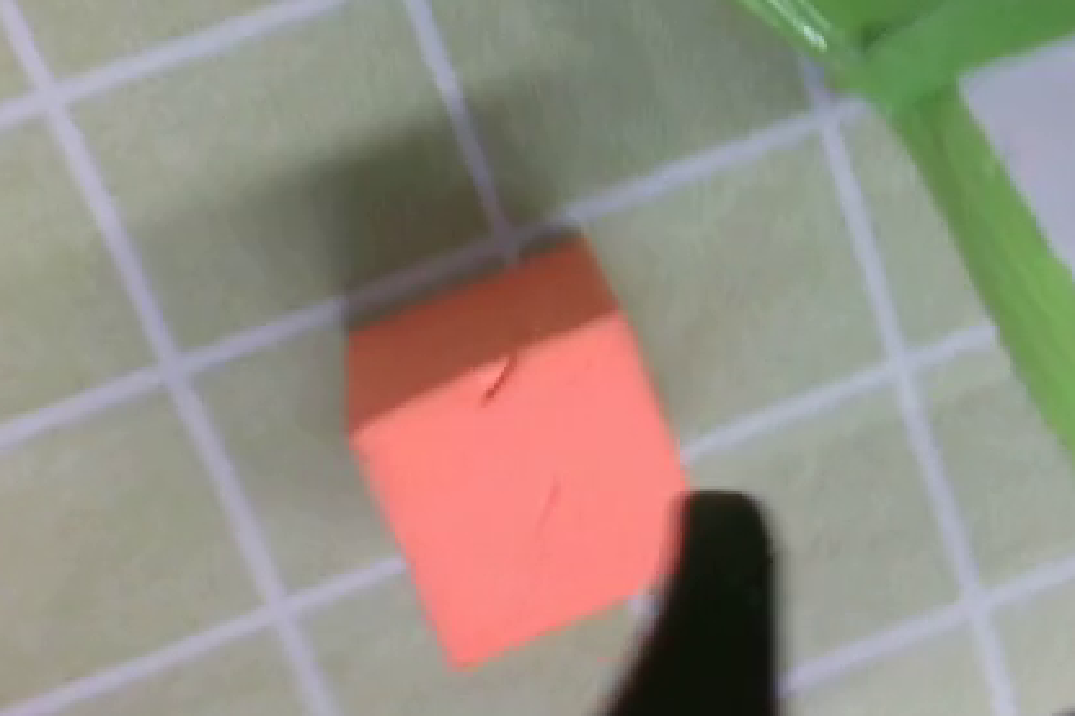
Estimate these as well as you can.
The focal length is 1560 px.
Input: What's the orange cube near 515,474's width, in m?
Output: A grasp on the orange cube near 515,474 requires a jaw opening of about 0.035 m.
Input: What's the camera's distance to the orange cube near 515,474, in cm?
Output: Relative to the camera, the orange cube near 515,474 sits at a depth of 18.5 cm.
